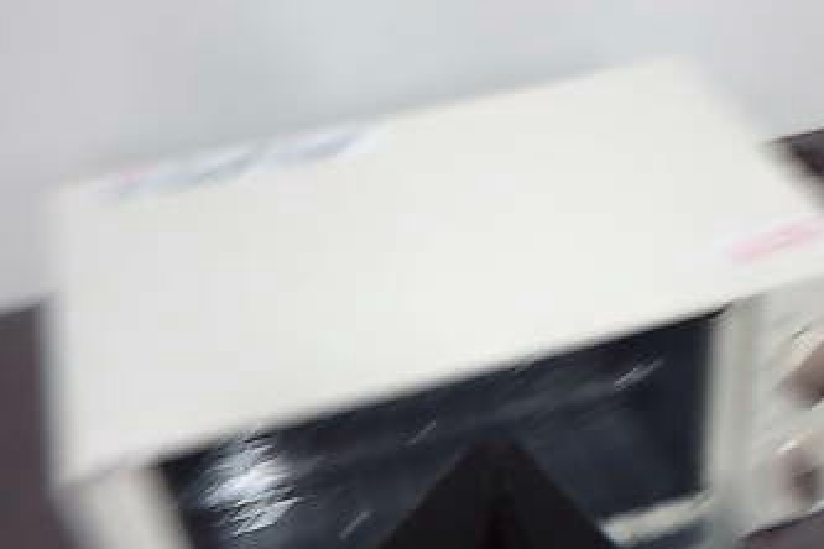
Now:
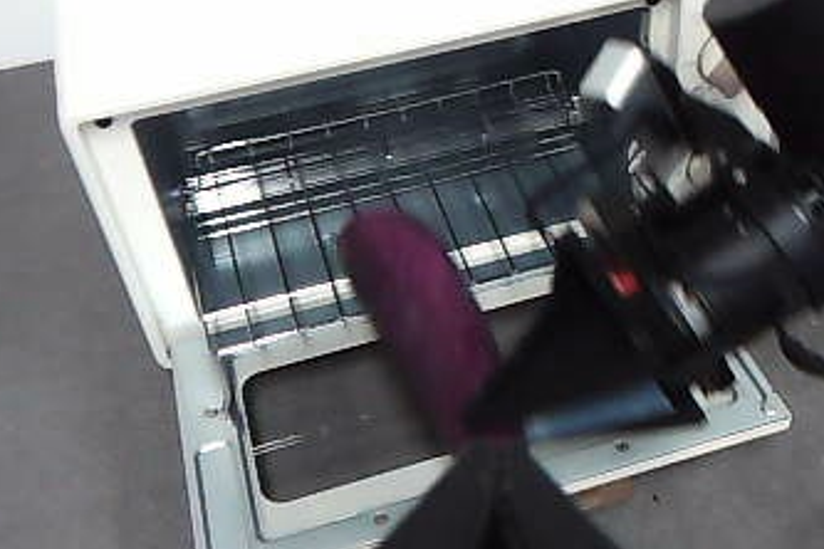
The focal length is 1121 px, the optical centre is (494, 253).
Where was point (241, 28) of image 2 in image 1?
[274, 344]
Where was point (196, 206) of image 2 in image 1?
[213, 496]
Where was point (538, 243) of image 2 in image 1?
out of view
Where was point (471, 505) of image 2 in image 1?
on the gripper
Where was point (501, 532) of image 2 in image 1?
on the gripper
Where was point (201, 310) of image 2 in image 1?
out of view
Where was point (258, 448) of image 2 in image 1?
out of view
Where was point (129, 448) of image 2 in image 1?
out of view
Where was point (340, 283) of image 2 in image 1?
out of view
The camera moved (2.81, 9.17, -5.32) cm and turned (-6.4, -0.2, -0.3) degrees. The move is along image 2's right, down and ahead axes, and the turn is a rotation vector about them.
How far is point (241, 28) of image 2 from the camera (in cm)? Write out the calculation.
Same point in image 1: (274, 344)
Lens distortion: small
Corrected for the turn = (274, 344) rotated by (6.4, 0.2, 0.3) degrees = (279, 217)
Shift in y = 217 - 28 = 189 px
Pixels from centre = 217 - 253 = -36 px
Depth = (focal length * move down - pixels from centre * move ahead) / shift = (1121 * 9.17 - (-36) * (-5.32)) / 189 = (10279.57 - 191.52) / 189 = 10088.05 / 189 = 53.4 cm
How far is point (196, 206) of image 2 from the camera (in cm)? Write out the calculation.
Same point in image 1: (213, 496)
Lens distortion: small
Corrected for the turn = (213, 496) rotated by (6.4, 0.2, 0.3) degrees = (221, 366)
Shift in y = 366 - 206 = 160 px
Pixels from centre = 366 - 253 = 113 px
Depth = (focal length * move down - pixels from centre * move ahead) / shift = (1121 * 9.17 - 113 * (-5.32)) / 160 = (10279.57 - (-601.16)) / 160 = 10880.73 / 160 = 68.0 cm
